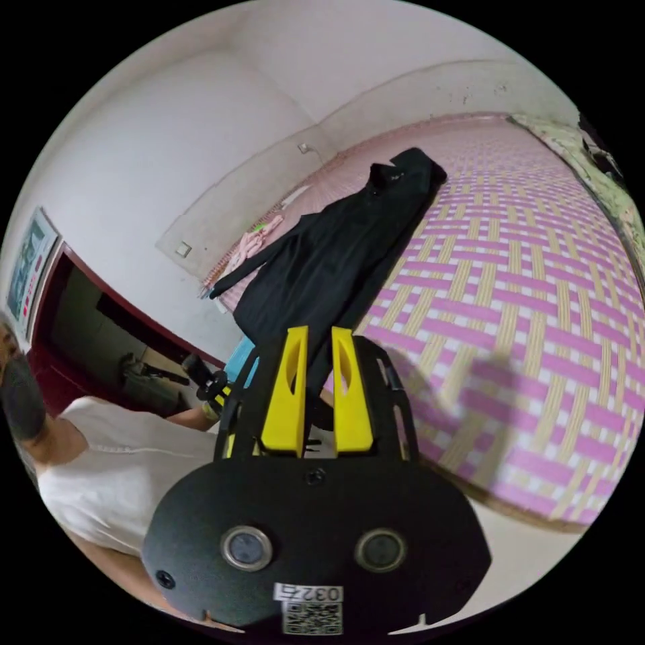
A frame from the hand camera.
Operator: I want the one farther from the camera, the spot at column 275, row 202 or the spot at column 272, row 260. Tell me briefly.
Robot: I'd go with the spot at column 275, row 202.
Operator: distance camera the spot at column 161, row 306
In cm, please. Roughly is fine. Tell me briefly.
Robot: It's 124 cm away.
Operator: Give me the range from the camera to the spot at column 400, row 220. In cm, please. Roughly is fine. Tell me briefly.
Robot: About 28 cm from the camera.
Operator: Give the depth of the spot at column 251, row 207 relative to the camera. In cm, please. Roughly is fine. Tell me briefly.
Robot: About 143 cm from the camera.
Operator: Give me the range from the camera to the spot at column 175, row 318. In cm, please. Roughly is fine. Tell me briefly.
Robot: 134 cm, roughly.
